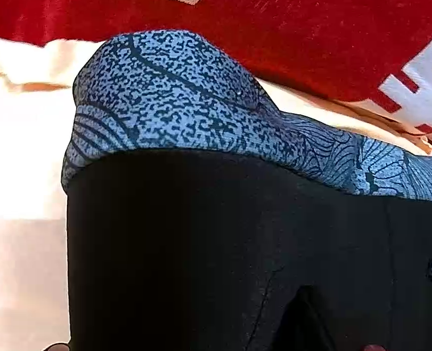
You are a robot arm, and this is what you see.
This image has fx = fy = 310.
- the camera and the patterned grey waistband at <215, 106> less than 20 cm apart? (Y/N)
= Y.
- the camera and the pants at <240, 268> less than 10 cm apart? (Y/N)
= Y.
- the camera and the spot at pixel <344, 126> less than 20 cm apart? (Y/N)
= N.
